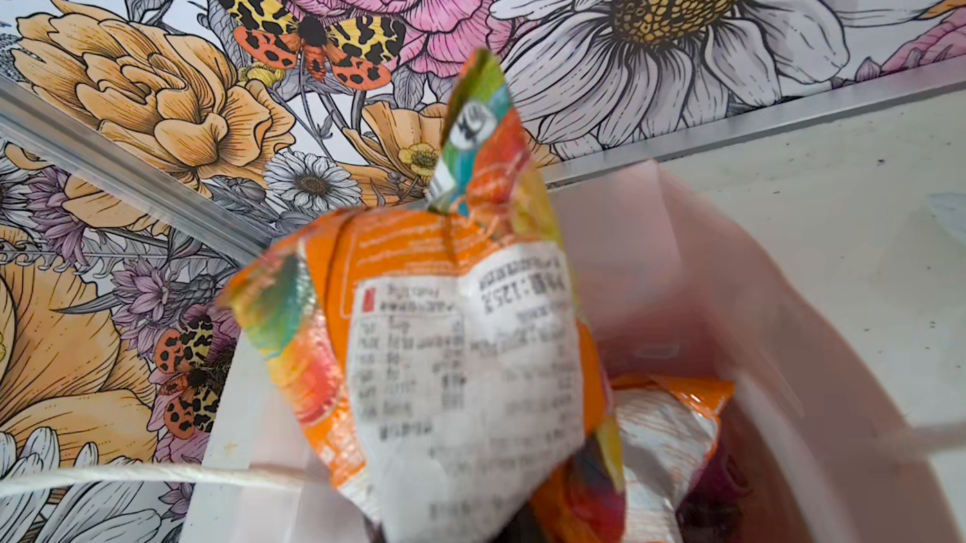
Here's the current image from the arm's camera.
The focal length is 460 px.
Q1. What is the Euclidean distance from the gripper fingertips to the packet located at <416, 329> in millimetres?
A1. 41 millimeters

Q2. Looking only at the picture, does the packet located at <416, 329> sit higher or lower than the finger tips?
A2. higher

